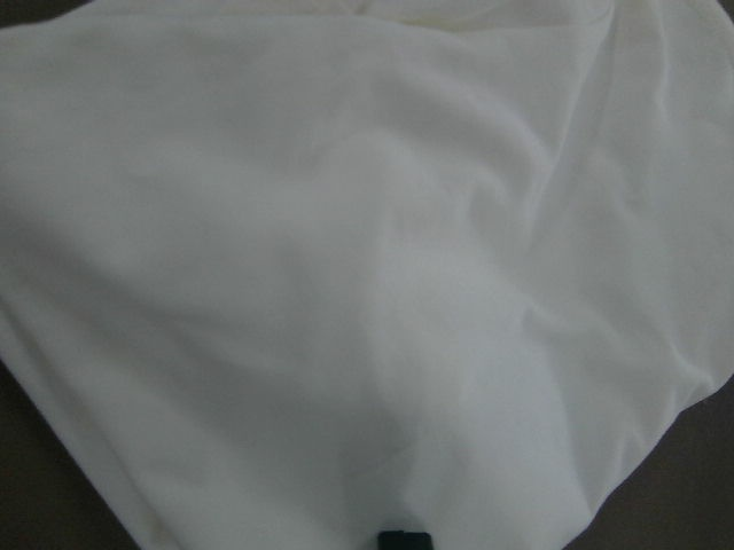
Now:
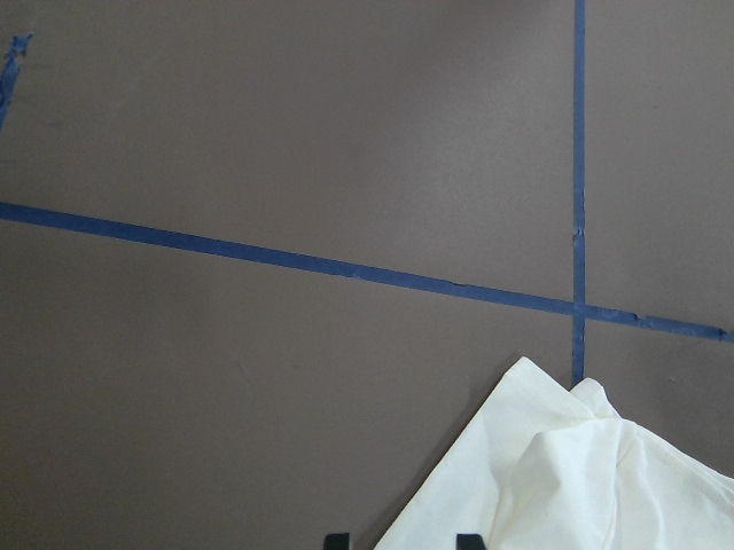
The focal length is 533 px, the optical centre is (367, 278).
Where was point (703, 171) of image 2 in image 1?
out of view
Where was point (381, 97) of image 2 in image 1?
out of view
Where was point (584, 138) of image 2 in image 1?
out of view
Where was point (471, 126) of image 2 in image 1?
out of view
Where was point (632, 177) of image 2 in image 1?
out of view
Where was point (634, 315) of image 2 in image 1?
out of view
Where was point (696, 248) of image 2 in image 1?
out of view
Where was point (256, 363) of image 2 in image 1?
out of view
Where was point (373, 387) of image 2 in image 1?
out of view
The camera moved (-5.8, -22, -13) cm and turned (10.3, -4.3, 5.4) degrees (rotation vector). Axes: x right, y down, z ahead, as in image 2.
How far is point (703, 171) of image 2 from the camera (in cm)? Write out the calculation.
Match in image 1: out of view, so can't triangulate
Depth by eye: about 45.0 cm
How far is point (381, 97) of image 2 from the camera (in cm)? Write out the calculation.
Match in image 1: out of view, so can't triangulate
Depth by eye: about 38.8 cm
